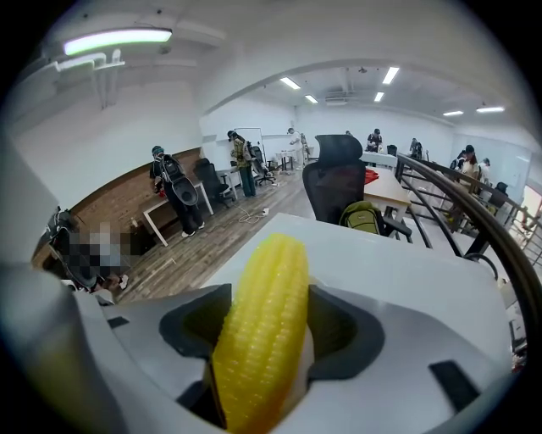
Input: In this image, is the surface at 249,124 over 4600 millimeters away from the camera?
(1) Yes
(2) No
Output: 2
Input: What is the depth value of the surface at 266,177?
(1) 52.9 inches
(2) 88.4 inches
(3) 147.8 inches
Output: 3
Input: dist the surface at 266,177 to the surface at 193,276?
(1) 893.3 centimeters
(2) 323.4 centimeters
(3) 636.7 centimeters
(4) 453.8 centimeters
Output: 2
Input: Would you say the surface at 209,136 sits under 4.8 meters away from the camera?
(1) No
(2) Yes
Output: 2
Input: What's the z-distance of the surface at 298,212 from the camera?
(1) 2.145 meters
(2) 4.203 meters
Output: 1
